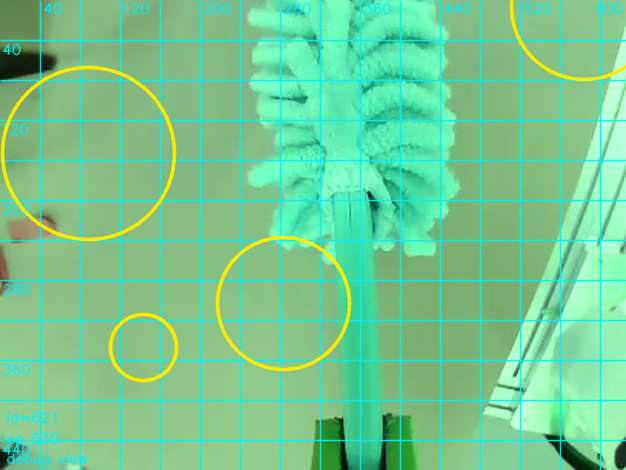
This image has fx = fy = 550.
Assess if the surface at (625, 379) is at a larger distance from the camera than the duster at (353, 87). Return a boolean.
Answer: true
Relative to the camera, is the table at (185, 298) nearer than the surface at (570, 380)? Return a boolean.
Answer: true
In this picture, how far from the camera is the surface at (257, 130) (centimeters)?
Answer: approx. 37.7 cm
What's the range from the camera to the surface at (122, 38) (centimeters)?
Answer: approx. 36.3 cm
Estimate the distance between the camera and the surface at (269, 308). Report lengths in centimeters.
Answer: approx. 42.4 cm
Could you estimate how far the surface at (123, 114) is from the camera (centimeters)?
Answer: approx. 38.2 cm
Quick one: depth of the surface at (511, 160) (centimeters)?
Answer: approx. 36.5 cm
